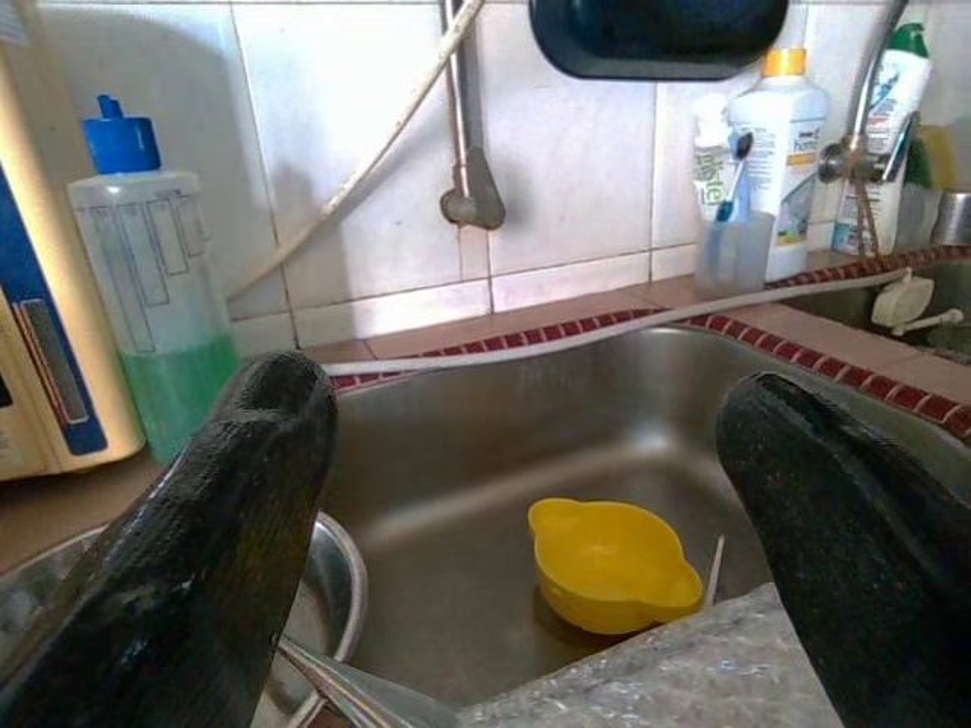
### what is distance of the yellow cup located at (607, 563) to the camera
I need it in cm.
About 44.9 cm.

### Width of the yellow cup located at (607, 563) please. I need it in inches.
About 4.1 in.

